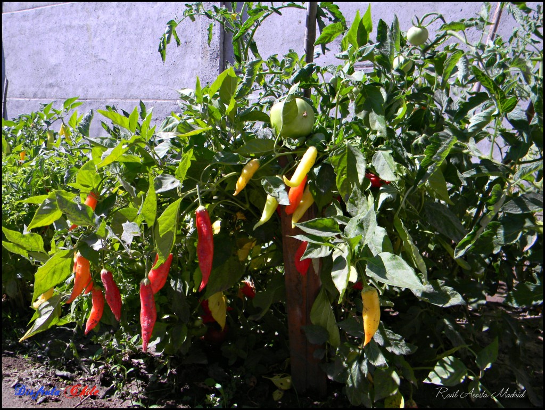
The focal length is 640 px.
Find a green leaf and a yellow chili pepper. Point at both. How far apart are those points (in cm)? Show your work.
Green leaf: at (166, 230), depth ≈ 88.2 cm
Yellow chili pepper: at (370, 312), depth ≈ 87.9 cm
Gap across the image ≈ 30.3 cm
Depth gap = 88.2 − 87.9 = 0.3 cm
Distance = √(gap across the image² + depth gap²) = √(30.3² + 0.3²) = 30.3 cm
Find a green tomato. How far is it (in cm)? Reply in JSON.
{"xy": [296, 121], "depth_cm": 96.9}
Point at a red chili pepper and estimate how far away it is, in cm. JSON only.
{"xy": [204, 244], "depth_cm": 92.6}
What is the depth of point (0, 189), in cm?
143.5
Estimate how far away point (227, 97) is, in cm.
100.9
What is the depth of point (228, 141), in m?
1.077
